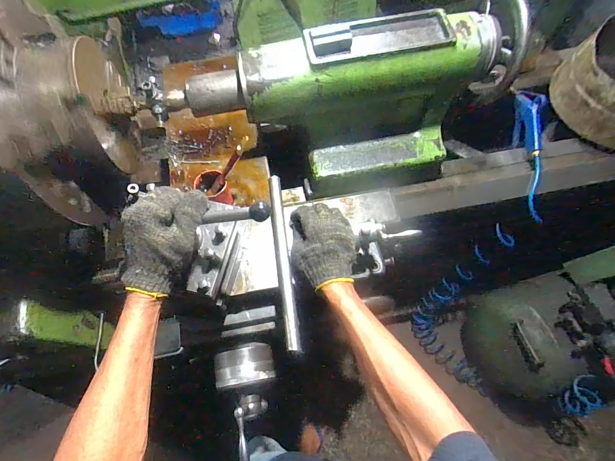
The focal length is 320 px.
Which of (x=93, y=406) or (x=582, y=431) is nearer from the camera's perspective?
(x=93, y=406)

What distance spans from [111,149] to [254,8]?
1.183m

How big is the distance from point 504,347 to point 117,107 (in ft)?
4.249

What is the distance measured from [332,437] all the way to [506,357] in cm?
69.5

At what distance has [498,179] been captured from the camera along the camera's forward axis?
81.3cm

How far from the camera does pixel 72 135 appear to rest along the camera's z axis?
0.478 metres

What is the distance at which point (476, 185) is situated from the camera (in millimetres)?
804

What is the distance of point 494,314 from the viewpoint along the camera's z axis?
44.33 inches

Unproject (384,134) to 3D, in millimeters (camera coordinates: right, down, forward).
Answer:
(165, -207, 738)

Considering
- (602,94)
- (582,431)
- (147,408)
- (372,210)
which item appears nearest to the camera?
(147,408)

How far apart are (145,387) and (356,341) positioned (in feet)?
0.840

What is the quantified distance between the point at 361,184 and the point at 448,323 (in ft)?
3.117

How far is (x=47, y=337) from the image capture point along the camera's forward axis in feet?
2.248

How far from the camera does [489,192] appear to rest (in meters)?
0.826

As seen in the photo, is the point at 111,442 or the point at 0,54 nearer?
the point at 111,442

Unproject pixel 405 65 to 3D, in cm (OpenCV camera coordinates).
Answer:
(16.5, -28.2, 59.0)

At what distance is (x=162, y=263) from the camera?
0.353 metres

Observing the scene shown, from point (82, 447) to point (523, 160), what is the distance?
3.190 ft

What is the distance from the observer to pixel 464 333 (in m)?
1.379

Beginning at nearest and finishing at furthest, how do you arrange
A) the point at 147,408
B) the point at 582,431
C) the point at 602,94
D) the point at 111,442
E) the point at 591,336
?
the point at 111,442 < the point at 147,408 < the point at 602,94 < the point at 591,336 < the point at 582,431

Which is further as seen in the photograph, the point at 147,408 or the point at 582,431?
the point at 582,431

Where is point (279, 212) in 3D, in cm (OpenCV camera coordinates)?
(-5.1, -2.9, 55.9)

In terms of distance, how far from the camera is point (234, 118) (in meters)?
0.739
